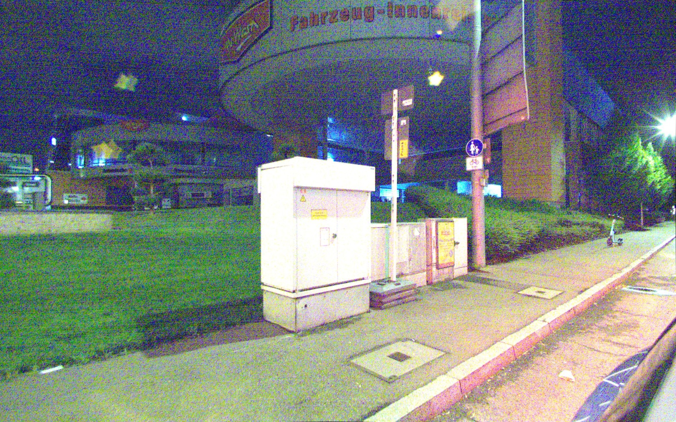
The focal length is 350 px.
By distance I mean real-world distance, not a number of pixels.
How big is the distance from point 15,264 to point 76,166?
5840 centimetres

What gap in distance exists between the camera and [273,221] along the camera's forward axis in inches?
166

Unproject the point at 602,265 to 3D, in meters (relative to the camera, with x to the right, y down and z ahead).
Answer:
(6.65, 1.39, 8.64)

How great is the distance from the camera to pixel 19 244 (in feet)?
17.5

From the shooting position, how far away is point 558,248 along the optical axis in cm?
1230

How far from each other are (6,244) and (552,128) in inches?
1094

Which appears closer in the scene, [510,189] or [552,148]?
[552,148]

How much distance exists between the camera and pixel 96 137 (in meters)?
48.8

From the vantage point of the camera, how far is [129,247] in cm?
603

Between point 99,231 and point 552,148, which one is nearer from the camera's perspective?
point 99,231

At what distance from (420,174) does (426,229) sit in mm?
43384

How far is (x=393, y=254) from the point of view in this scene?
5323mm

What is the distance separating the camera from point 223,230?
886 centimetres

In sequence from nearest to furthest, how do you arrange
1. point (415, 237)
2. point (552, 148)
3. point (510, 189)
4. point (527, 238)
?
point (415, 237) < point (527, 238) < point (552, 148) < point (510, 189)

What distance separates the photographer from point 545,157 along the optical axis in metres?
24.1

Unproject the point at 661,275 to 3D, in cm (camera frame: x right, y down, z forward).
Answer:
(743, 149, 792)

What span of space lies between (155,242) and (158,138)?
46959 mm

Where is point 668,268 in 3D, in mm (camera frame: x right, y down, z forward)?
(8413, 1498, 8775)

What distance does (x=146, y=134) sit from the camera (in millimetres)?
47548

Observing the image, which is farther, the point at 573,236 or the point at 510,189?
the point at 510,189

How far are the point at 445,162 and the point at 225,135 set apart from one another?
3096 centimetres

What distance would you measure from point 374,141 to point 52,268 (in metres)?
48.1

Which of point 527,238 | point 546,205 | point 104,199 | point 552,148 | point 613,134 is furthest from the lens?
point 104,199
